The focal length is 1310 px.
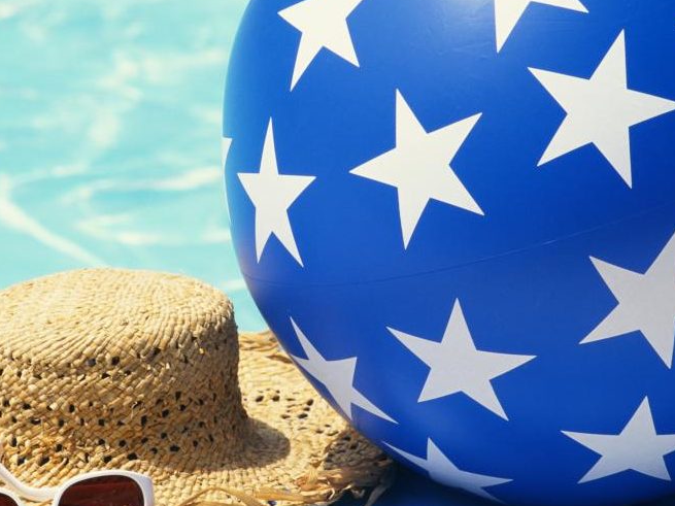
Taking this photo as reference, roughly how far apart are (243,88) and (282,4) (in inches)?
5.9

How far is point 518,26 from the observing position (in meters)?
1.73

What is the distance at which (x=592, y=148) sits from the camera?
5.59 feet

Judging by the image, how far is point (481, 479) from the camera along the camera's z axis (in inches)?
82.2

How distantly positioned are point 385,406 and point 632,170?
1.85 ft

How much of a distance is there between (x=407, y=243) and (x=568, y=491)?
20.7 inches

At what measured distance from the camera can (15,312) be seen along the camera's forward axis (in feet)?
7.72

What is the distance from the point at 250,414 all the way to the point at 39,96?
12.8 ft

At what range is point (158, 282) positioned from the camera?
2.49 metres

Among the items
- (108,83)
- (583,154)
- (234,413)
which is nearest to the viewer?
(583,154)

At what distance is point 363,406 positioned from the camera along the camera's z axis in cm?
207

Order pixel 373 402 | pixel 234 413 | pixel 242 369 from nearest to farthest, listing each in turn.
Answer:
pixel 373 402, pixel 234 413, pixel 242 369

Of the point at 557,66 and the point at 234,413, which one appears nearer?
the point at 557,66

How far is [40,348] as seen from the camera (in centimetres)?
220

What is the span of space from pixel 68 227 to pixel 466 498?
10.3 feet

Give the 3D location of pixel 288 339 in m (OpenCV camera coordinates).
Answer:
(-0.08, 0.14, 2.12)

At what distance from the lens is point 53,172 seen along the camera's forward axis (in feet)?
18.1

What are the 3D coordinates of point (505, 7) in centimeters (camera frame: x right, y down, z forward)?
(22, -32, 174)

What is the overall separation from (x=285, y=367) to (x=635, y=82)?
1382 mm

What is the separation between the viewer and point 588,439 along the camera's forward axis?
1917 millimetres

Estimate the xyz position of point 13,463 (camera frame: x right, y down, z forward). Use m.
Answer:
(-0.56, 0.36, 2.26)

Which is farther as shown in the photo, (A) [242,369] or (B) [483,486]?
(A) [242,369]
